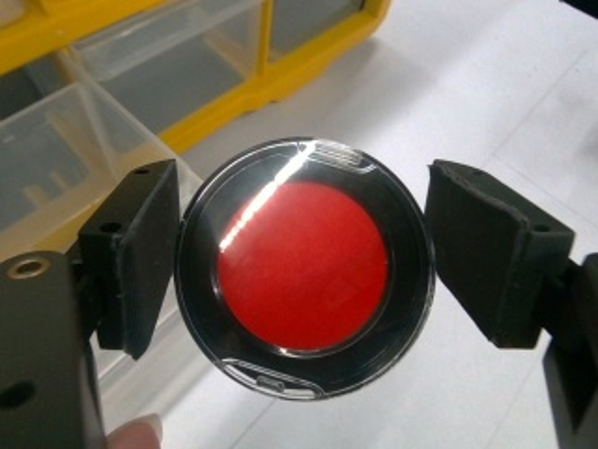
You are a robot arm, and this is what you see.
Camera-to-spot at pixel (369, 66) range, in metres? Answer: 0.343 meters
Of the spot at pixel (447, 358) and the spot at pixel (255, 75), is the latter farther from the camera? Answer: Yes
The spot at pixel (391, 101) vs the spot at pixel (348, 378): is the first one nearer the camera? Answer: No
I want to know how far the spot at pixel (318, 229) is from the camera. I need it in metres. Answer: 0.088 meters
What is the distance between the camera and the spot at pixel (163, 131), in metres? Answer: 0.246 meters
